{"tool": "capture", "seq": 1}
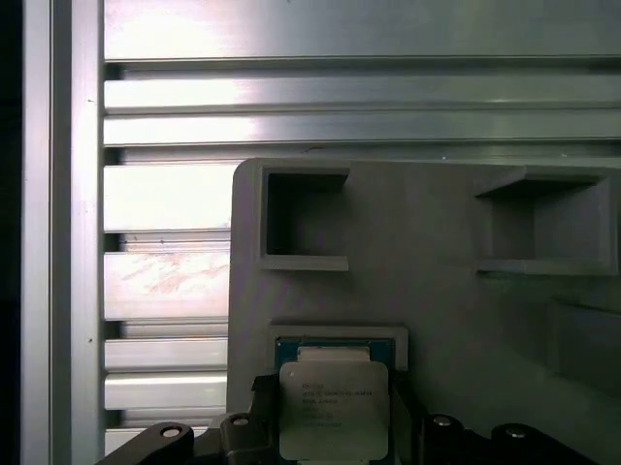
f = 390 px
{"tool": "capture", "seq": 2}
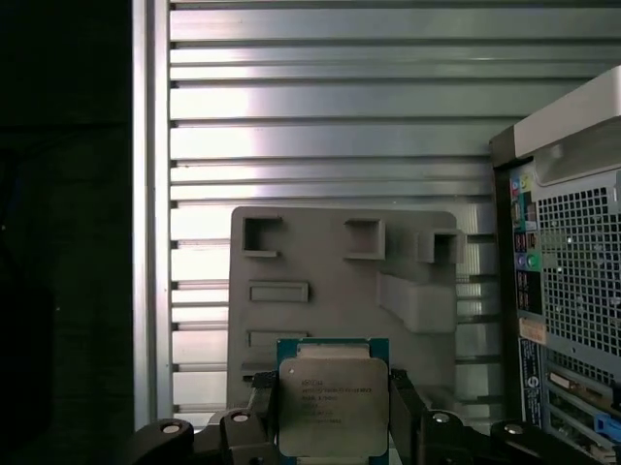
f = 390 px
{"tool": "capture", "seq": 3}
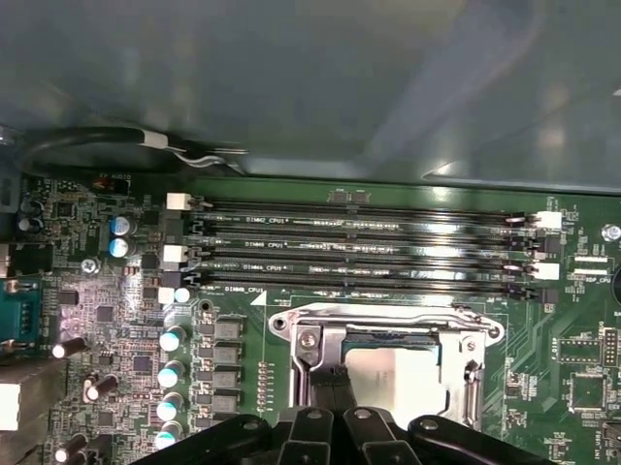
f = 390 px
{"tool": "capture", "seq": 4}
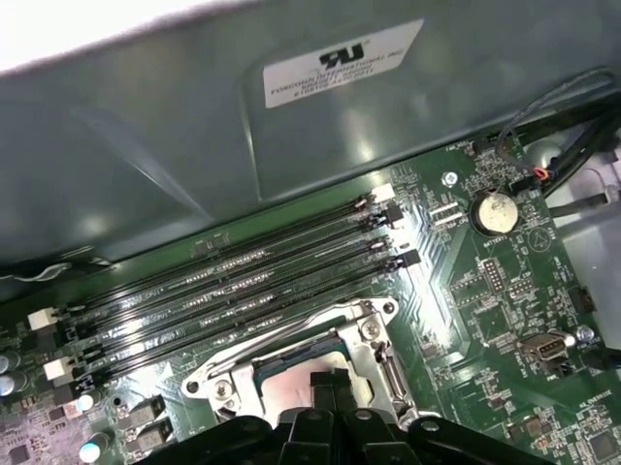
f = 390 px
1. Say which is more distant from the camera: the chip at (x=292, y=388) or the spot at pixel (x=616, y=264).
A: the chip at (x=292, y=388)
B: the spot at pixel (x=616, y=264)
B
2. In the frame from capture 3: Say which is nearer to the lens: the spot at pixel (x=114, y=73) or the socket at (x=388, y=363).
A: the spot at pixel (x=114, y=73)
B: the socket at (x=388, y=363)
A
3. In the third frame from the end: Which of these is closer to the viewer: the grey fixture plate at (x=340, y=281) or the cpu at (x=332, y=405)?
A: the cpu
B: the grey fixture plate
A
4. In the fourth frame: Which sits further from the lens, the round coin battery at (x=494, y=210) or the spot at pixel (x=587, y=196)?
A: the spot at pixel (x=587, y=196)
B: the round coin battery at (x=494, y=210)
A
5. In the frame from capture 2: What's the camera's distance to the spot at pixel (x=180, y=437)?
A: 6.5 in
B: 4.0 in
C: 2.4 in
B
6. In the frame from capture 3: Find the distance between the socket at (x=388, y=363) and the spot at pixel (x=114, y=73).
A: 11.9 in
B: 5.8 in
B
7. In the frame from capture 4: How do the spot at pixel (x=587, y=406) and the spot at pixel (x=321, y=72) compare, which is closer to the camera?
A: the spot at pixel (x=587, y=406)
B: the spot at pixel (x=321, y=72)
B
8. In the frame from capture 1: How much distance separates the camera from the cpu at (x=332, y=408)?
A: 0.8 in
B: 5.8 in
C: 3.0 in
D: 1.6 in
B
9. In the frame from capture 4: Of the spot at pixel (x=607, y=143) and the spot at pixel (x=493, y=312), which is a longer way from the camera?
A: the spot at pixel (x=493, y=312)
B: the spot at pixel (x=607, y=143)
B
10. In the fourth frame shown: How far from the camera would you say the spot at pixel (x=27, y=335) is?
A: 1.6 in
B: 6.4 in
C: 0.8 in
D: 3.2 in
B
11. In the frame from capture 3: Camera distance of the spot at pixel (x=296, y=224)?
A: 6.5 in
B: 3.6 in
A
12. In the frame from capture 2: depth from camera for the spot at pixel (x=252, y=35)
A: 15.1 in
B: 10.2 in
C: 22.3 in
A
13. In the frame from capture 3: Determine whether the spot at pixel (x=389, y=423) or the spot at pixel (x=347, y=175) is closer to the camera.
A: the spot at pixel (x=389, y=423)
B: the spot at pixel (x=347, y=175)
A
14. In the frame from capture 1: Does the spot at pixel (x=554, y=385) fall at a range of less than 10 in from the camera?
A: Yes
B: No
A
